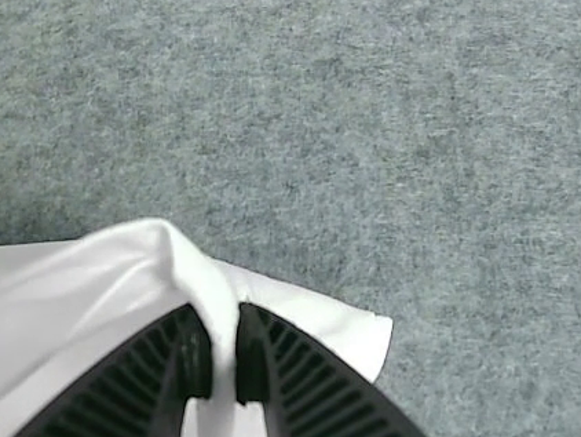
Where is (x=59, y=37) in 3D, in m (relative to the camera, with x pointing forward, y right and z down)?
(0.238, -0.088, -0.069)

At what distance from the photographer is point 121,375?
10.4cm

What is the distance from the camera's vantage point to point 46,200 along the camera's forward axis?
21.2cm

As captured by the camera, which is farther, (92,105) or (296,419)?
(92,105)

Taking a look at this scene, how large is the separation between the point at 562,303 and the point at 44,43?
0.684ft

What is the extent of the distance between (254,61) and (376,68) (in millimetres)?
47

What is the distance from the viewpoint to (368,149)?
22.4 centimetres

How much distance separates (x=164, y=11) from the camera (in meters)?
0.244

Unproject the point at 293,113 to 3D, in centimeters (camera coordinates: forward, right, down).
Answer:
(22.8, 0.1, -3.9)

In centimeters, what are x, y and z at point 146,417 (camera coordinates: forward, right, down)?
(9.8, -2.2, 3.1)

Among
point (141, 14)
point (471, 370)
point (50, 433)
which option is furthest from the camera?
point (141, 14)

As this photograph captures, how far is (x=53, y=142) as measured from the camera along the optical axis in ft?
0.725

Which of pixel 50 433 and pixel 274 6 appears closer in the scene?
pixel 50 433

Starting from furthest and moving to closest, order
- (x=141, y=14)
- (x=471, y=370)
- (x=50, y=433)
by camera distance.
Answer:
(x=141, y=14), (x=471, y=370), (x=50, y=433)

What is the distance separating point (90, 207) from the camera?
21.2 cm

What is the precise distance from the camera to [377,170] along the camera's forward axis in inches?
8.68

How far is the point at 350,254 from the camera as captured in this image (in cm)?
20.8

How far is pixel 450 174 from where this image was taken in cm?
22.1

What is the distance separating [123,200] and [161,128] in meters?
0.030

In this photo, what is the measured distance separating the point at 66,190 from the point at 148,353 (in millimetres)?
118

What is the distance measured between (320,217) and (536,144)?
86 millimetres

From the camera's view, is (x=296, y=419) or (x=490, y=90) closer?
(x=296, y=419)

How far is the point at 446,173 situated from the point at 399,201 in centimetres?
2.1
